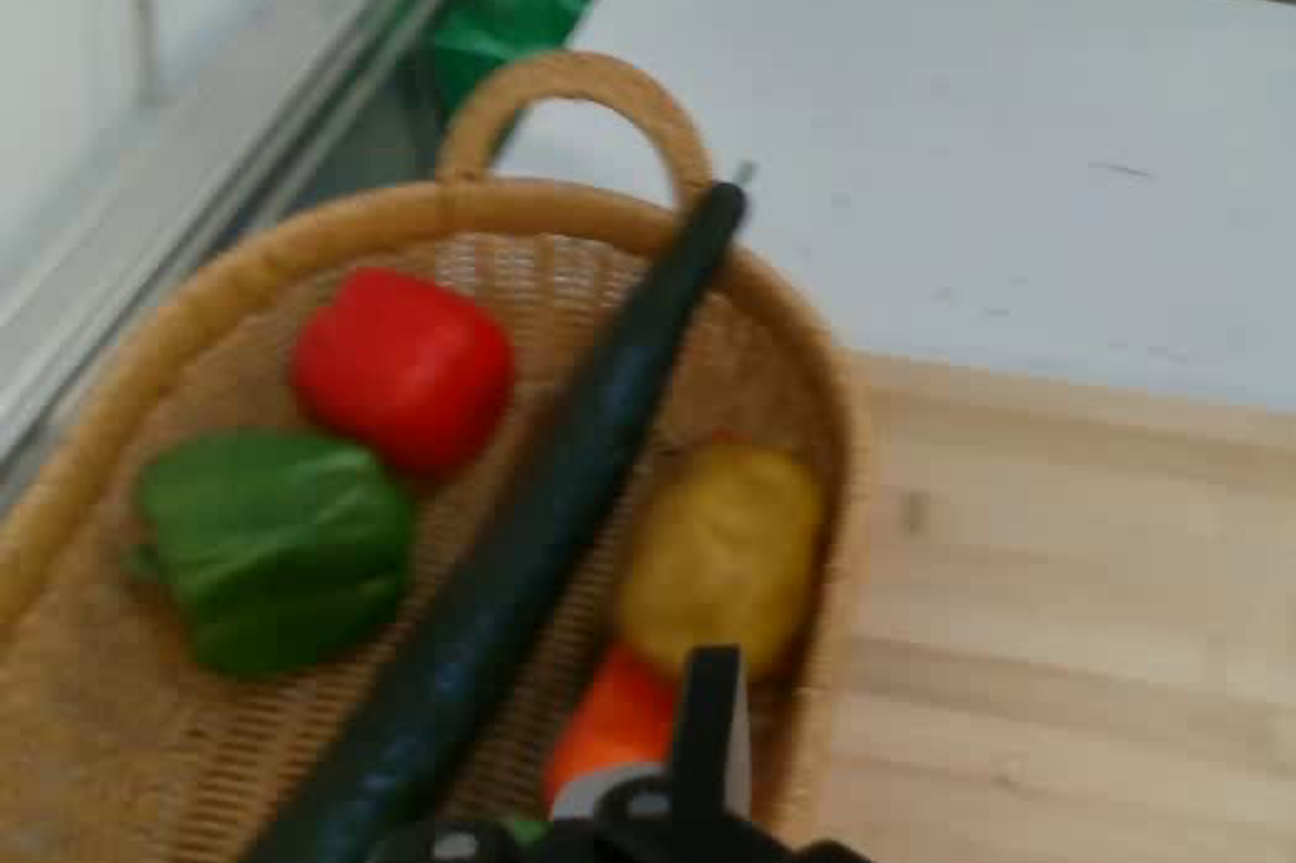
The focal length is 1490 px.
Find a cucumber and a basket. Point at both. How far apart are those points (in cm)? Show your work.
Cucumber: pixel (468, 663), depth ≈ 47.1 cm
Basket: pixel (100, 797), depth ≈ 47.2 cm
Offset in the image plane ≈ 12.2 cm
Depth offset = 47.2 − 47.1 = 0.1 cm
Total distance = √(offset in the image plane² + depth offset²) = √(12.2² + 0.1²) = 12.2 cm
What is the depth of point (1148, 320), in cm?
68.2
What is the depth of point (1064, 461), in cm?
60.9
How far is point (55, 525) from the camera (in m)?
0.48
